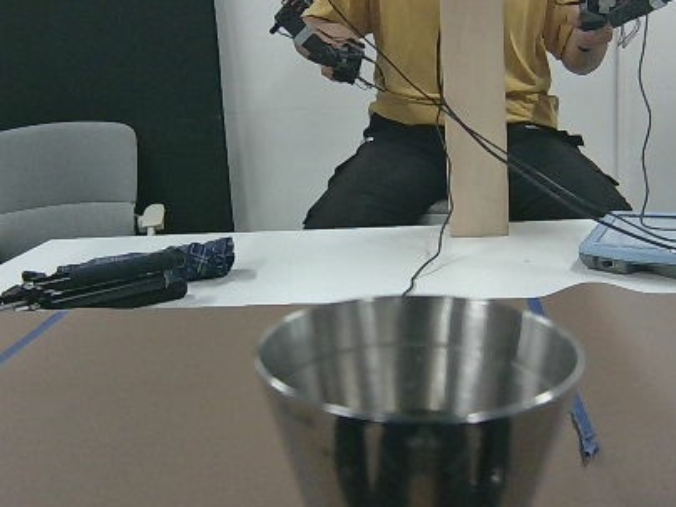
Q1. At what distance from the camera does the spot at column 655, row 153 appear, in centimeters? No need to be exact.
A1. Around 243 cm.

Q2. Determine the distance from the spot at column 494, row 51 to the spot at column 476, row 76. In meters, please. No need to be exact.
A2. Close to 0.05 m.

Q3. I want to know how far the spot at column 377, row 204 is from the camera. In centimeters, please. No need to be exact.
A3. 149 cm or so.

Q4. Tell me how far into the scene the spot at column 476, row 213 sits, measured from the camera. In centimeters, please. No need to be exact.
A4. Maybe 122 cm.

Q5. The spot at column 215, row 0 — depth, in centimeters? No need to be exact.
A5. It's 240 cm away.

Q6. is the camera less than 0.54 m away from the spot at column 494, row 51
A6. no

